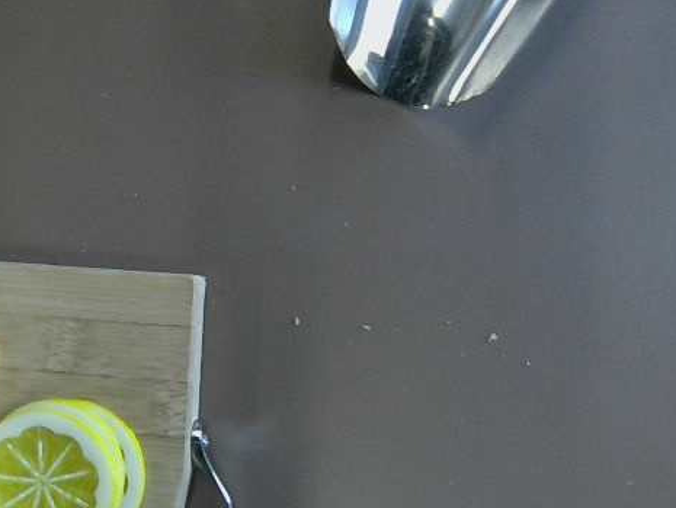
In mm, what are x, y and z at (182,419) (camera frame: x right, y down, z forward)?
(-63, 67, 267)

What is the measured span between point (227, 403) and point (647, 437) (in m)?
0.174

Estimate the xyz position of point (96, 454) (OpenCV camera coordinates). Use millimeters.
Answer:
(-93, 77, 253)

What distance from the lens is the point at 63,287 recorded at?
269 millimetres

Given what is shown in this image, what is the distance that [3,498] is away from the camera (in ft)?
0.835

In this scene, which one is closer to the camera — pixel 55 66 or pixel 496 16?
pixel 496 16

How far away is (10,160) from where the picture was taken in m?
0.286

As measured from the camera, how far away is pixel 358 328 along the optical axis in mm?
282

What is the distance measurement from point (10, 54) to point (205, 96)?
8.8 cm

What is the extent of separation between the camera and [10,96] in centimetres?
28.7

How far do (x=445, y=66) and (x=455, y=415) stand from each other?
0.141 m

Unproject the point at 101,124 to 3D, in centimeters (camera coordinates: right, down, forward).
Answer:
(-10.1, -5.5, 28.6)

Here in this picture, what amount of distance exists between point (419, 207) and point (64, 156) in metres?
0.153

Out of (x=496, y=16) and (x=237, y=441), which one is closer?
(x=496, y=16)

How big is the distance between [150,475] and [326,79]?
0.178 meters

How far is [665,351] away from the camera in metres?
0.278

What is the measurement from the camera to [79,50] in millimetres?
287

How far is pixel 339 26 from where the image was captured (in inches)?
10.38

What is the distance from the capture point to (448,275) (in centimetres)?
28.1

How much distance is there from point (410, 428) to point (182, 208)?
0.438 ft
